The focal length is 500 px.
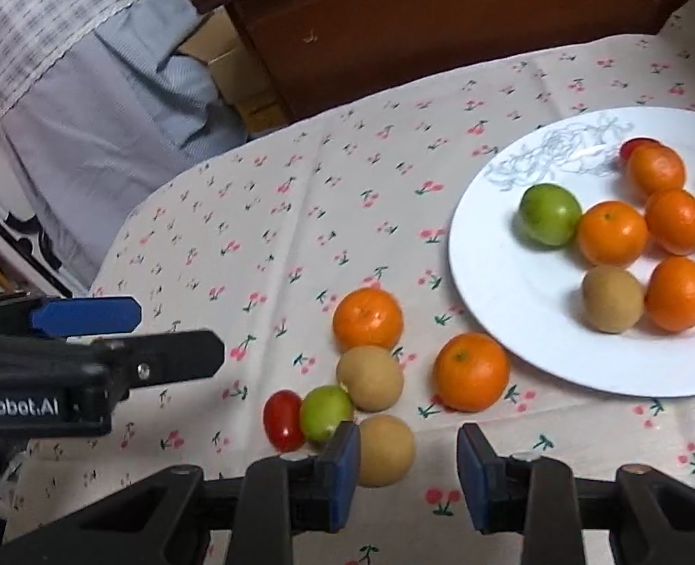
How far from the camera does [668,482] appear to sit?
71 mm

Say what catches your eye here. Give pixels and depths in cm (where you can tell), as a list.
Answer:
- green fruit [325, 413]
- red tomato [282, 420]: 22.1 cm
- white plate [499, 279]: 22.7 cm

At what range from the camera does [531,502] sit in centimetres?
7.5

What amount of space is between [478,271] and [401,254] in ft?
0.199

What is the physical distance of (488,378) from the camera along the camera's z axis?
18.7 centimetres

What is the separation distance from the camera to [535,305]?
211 mm

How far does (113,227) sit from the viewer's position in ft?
2.338

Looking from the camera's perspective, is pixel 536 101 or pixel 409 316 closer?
pixel 409 316

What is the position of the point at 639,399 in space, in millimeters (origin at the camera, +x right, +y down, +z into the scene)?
(110, 43, 166)

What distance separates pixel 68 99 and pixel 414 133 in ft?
1.682

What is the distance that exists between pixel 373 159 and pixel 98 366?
0.272m

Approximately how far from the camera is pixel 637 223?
19.5cm

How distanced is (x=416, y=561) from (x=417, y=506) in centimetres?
2.2

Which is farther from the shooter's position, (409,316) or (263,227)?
(263,227)

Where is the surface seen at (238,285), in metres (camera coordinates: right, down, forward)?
(-0.072, 0.002, 0.330)

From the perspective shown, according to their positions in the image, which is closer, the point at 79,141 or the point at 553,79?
the point at 553,79

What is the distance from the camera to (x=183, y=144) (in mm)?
678

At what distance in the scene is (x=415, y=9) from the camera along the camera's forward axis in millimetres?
398
